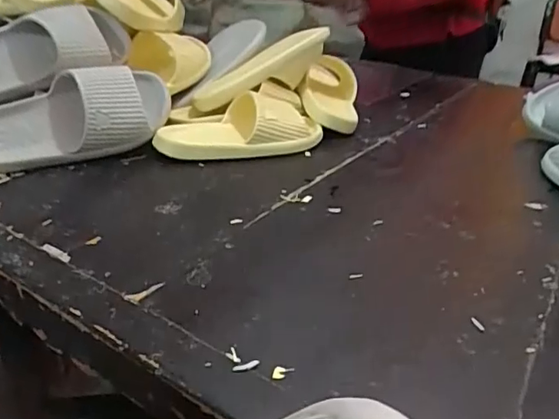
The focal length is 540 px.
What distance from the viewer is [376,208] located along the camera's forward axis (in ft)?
1.98

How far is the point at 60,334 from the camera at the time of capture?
17.10 inches

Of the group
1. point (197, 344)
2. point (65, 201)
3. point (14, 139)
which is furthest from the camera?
point (14, 139)

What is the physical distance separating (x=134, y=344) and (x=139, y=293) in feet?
0.21

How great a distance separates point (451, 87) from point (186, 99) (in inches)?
21.52

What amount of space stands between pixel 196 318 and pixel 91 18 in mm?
543

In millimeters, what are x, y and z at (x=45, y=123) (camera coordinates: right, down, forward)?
(-304, -112, 679)

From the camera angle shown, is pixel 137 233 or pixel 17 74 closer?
pixel 137 233

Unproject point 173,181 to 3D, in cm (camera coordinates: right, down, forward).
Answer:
(-13.4, -3.5, 67.4)

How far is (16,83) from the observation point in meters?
0.73

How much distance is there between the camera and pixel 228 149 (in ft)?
2.39

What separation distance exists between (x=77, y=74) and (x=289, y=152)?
12.15 inches

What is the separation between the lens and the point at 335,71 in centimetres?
98.6

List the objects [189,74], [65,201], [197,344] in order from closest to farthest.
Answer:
1. [197,344]
2. [65,201]
3. [189,74]

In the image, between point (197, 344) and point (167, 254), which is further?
point (167, 254)

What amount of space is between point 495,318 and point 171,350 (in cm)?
25.9

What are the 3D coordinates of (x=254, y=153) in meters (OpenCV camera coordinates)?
(-0.035, -0.076, 0.742)

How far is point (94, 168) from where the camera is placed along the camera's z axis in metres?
0.68

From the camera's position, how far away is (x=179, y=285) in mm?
468

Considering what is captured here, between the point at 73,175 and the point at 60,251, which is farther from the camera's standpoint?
the point at 73,175

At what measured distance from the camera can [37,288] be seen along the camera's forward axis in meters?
0.45

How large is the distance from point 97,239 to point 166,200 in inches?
4.33

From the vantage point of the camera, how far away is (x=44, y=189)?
0.63 m
